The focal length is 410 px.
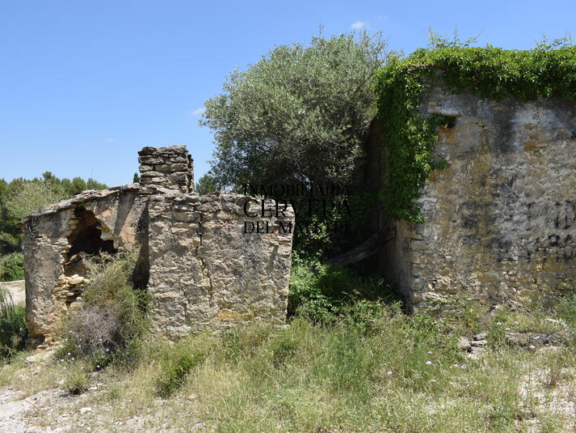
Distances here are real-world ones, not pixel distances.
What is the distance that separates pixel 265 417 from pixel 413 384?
5.82 feet

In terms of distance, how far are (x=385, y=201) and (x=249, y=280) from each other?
2.93 meters

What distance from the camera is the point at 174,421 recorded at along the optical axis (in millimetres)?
4520

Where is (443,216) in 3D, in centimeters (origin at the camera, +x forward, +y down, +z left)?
(653, 0, -250)

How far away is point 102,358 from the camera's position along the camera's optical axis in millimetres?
5937

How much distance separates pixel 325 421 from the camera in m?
4.19

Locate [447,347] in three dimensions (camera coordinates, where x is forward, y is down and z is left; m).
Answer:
(5.53, 1.78, -2.17)

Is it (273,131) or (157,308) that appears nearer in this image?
(157,308)

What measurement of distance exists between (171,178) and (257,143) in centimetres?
229

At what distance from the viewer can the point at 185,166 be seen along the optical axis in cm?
800

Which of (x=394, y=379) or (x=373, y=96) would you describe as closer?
(x=394, y=379)

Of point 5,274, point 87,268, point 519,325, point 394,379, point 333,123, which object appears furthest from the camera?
point 5,274

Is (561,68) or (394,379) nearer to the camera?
(394,379)

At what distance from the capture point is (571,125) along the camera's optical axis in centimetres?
652

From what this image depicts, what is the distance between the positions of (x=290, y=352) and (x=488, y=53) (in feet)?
18.0

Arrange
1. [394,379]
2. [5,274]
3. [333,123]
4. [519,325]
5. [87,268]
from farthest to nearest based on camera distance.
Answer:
1. [5,274]
2. [333,123]
3. [87,268]
4. [519,325]
5. [394,379]

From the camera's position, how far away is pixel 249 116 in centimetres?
904

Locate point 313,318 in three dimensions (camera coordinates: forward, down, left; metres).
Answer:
(6.49, 1.61, -0.41)

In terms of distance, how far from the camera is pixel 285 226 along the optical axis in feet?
20.3

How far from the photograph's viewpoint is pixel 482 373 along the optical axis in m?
4.84

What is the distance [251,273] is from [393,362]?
2.30 meters

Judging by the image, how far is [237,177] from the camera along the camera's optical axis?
33.2ft

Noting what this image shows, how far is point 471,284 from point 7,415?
21.7 ft
